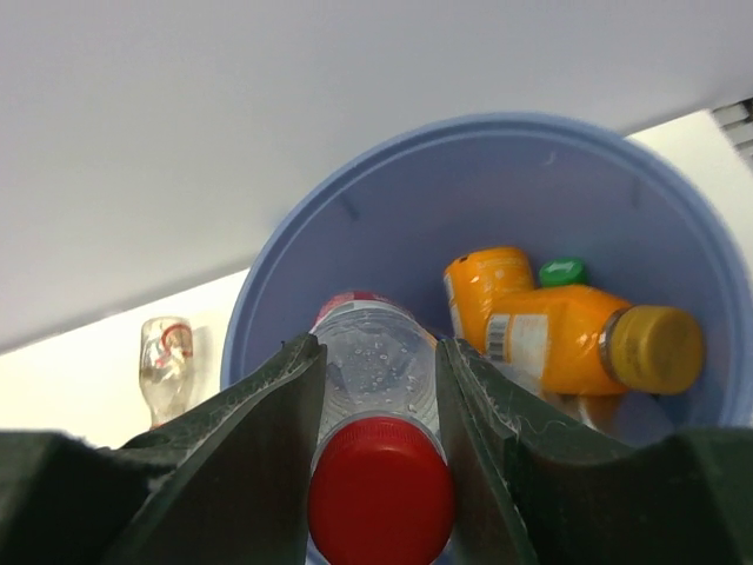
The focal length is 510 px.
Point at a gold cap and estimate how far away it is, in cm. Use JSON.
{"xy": [655, 347], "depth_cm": 22.6}
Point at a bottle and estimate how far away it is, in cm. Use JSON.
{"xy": [600, 346], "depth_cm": 25.3}
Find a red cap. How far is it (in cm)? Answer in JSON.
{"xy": [381, 483], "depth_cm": 9.2}
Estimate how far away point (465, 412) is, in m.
0.094
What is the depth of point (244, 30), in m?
0.420
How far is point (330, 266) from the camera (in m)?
0.328
